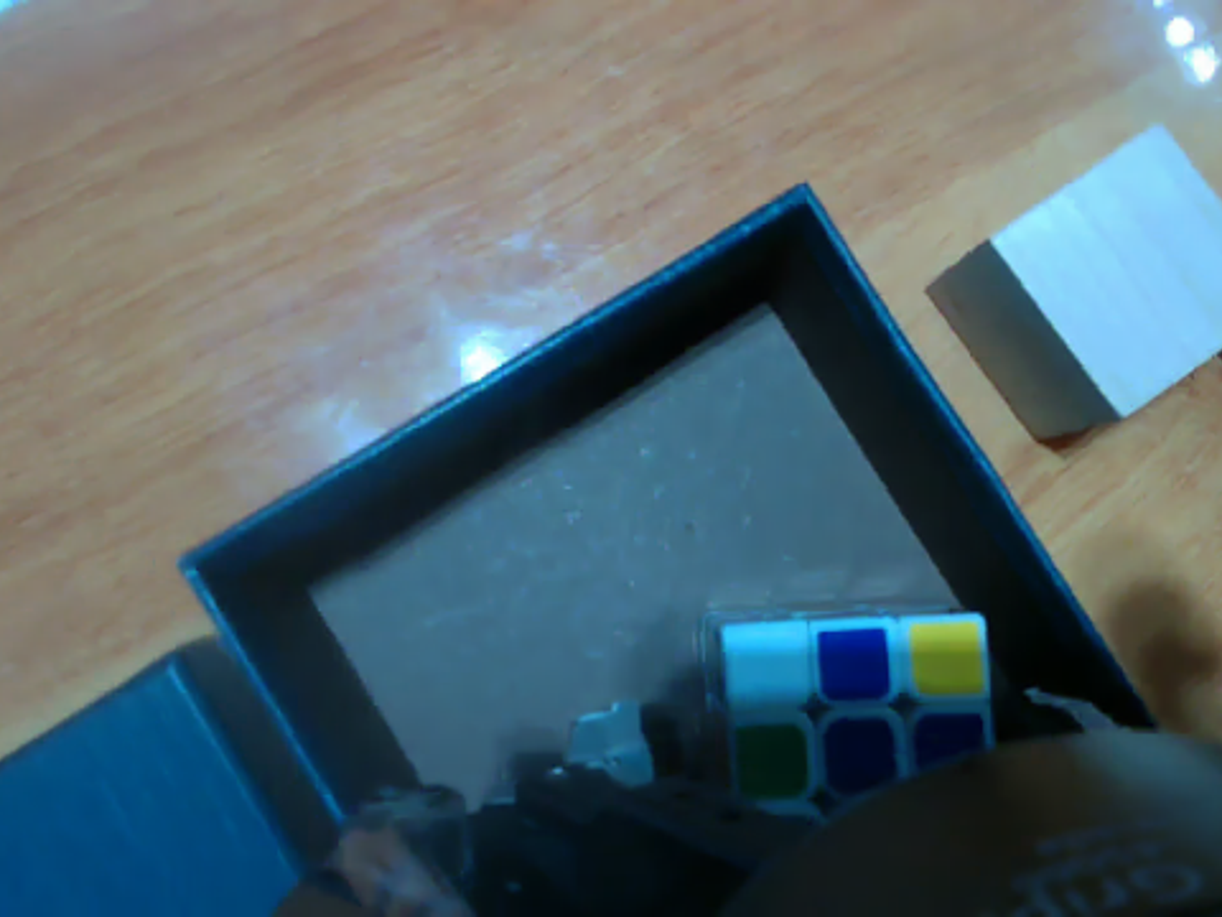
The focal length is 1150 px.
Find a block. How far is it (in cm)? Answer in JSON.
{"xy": [1116, 289], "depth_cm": 23.0}
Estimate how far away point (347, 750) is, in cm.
24.2
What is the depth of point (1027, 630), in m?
0.24
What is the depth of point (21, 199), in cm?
27.6
